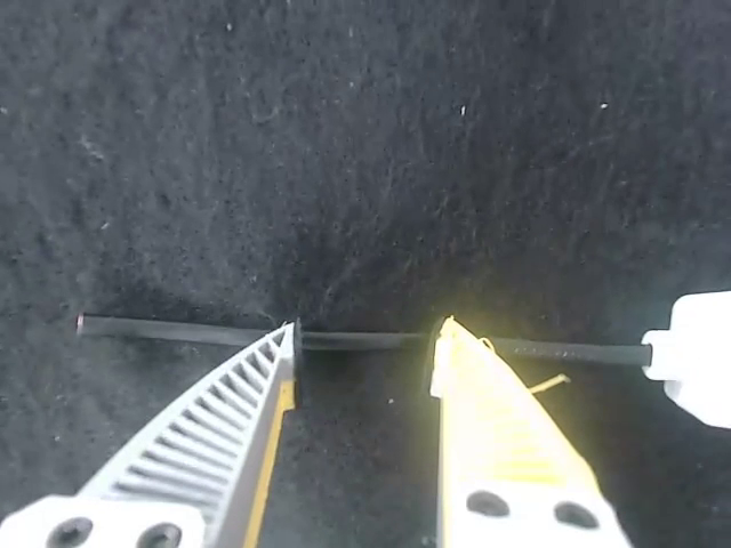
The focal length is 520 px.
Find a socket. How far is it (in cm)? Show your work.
Location: (697, 353)
Opposite edges: (685, 295), (685, 411)
Size in the image = 411 − 295 = 116 px
Physical size ≈ 2.7 cm
Depth = focal length × physical size / size in the image = 520 × 2.7 / 116 = 12.1 cm
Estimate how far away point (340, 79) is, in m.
0.115
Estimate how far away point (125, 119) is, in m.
0.114
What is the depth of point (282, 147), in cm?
11.6
